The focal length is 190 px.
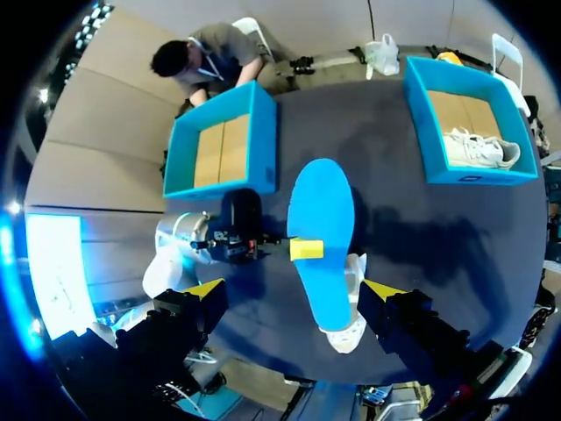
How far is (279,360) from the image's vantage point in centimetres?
49.8

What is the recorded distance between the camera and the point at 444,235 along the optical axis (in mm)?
349

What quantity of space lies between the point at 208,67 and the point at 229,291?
3.765 feet

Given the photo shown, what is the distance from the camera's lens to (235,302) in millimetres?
563

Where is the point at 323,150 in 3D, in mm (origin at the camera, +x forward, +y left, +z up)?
(470, -83, 175)

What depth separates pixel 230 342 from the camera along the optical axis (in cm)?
57.6

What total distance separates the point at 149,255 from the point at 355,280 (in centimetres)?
196.6

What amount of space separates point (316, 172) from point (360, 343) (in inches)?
19.12

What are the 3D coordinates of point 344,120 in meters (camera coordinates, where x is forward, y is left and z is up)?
(0.451, -0.141, 0.264)

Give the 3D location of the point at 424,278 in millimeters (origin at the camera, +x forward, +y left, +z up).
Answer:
(364, -335, -160)

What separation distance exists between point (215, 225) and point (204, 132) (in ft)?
1.857

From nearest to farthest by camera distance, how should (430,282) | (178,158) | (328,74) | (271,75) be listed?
(430,282) < (178,158) < (271,75) < (328,74)

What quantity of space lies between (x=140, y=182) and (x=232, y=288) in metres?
1.754

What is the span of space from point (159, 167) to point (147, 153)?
0.828ft

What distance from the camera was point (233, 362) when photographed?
1.533 m

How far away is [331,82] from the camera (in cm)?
124.0

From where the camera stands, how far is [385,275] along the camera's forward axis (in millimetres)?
405

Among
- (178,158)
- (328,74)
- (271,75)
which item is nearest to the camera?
(178,158)

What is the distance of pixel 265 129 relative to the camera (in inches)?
17.97

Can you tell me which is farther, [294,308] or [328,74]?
[328,74]

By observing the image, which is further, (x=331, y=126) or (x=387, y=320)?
(x=331, y=126)

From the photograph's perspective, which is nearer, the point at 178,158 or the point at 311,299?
the point at 311,299

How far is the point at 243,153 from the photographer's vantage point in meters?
0.559
